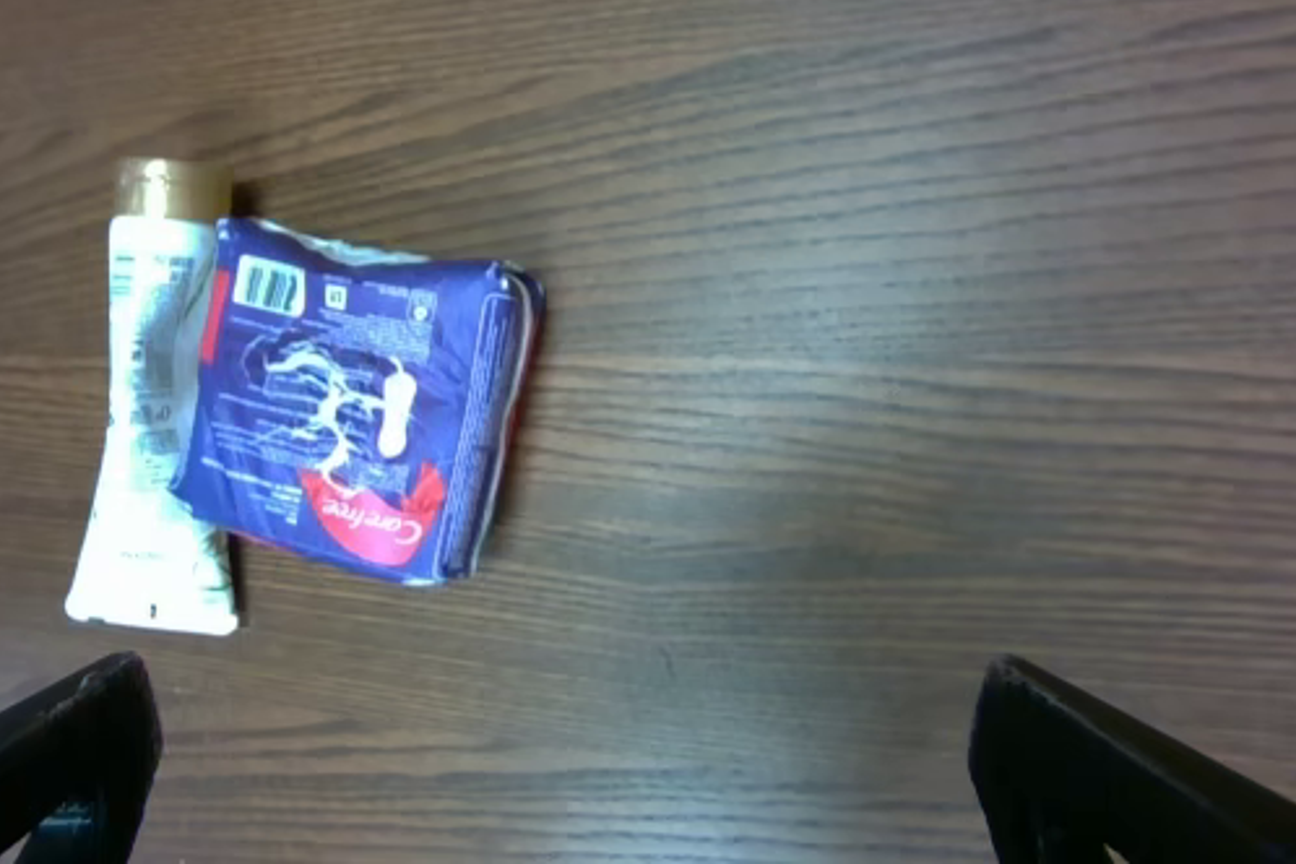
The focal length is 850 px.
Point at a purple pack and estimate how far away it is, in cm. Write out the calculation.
Location: (368, 342)
Edges: (200, 377), (507, 432)
Apparent span = sqrt((507 - 200)^2 + (432 - 377)^2) = 312 px
Actual span: about 12.7 cm
Depth = focal length * actual span / apparent span = 850 * 12.7 / 312 = 34.6 cm
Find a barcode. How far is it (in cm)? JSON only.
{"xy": [269, 290], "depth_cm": 33.2}
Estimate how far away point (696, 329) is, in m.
0.34
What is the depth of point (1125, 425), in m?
0.30
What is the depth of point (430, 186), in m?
0.37
